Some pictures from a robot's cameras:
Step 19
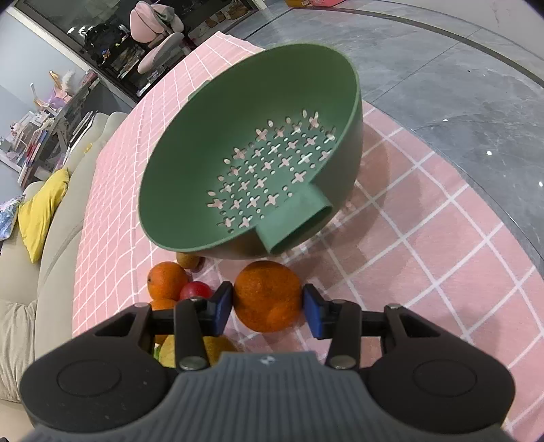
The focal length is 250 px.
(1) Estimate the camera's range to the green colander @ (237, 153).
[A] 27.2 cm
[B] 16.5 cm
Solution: A
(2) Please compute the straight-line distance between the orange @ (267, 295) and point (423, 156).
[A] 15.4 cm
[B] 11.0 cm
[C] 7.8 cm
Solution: A
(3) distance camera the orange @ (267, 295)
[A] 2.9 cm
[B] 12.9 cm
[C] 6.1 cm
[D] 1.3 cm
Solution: B
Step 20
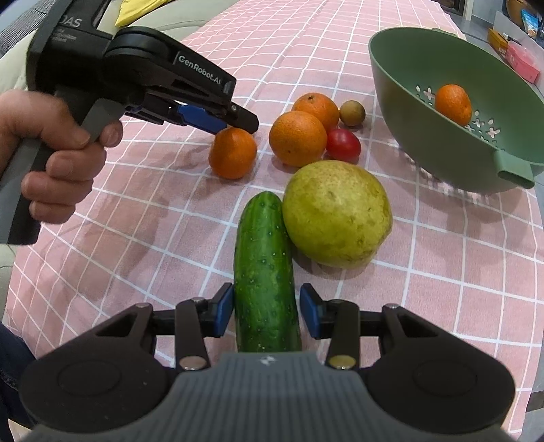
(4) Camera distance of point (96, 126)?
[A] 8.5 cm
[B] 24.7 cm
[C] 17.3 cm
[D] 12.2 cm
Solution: D
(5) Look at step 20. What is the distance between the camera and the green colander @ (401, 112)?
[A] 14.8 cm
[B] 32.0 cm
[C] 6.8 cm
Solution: A
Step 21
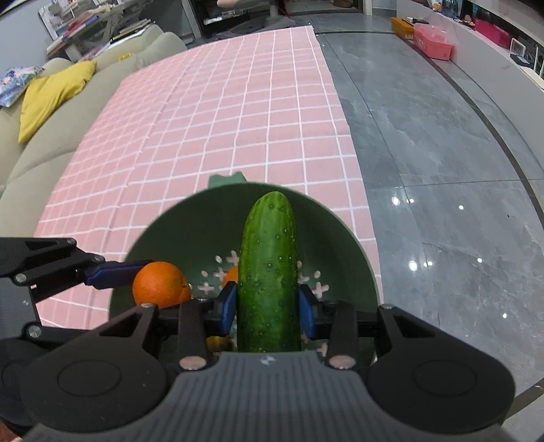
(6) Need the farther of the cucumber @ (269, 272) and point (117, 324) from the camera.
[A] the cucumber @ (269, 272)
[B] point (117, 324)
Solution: A
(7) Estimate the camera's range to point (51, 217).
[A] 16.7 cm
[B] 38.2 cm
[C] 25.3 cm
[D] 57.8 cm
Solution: B
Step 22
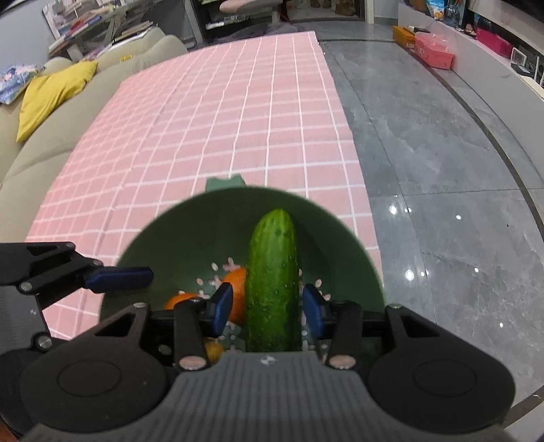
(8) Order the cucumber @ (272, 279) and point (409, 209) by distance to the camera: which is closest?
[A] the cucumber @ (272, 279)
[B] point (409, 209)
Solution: A
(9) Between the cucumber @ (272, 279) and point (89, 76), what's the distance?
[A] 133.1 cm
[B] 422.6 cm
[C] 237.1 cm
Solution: A
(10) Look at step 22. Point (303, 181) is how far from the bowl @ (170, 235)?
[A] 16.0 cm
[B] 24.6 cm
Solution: A
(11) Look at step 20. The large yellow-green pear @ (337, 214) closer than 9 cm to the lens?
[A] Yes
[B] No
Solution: B
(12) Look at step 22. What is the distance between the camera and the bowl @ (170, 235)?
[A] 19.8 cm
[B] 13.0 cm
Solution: A
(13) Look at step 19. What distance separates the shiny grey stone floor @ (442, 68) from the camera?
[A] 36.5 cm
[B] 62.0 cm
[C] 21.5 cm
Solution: B
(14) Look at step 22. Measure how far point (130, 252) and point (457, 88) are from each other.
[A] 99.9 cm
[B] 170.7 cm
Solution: B
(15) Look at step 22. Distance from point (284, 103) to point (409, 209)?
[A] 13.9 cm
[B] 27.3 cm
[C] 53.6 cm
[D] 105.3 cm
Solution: C
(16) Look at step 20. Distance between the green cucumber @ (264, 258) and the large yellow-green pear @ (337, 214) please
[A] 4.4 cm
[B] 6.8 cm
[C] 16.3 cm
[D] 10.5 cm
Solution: A
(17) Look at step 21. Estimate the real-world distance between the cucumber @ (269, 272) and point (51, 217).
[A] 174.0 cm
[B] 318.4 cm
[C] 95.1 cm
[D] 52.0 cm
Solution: D
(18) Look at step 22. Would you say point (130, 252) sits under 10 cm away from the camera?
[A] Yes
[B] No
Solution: B
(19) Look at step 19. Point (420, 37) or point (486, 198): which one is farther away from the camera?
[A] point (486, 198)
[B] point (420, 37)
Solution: B
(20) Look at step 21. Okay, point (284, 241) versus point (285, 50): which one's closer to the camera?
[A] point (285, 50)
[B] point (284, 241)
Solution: B
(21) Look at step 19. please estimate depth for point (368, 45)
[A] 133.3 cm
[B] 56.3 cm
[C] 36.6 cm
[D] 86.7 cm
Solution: D
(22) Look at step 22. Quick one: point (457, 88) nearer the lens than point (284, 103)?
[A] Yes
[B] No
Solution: B
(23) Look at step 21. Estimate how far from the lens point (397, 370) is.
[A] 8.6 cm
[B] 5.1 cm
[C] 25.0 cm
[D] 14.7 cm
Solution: B
